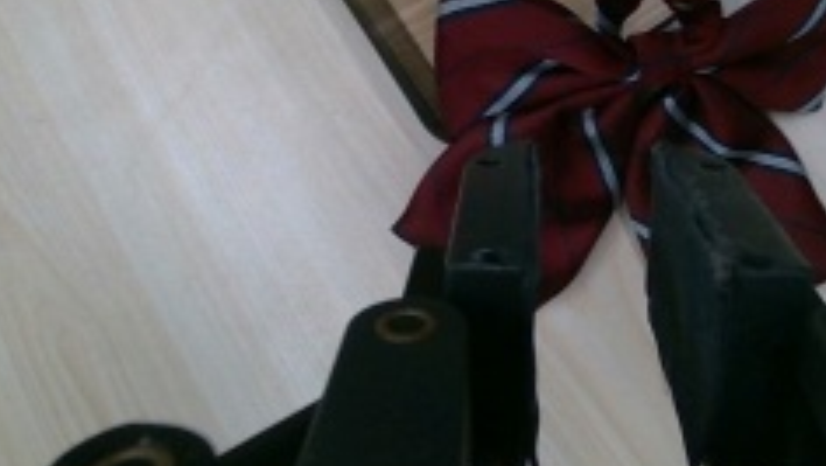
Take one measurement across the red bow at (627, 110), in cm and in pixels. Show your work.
Real size ≈ 12.3 cm
Edges: (442, 110), (813, 110)
Size in the image = 813 − 442 = 371 px
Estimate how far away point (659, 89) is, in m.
0.236
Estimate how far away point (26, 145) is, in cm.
28.4
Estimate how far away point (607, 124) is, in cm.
23.6
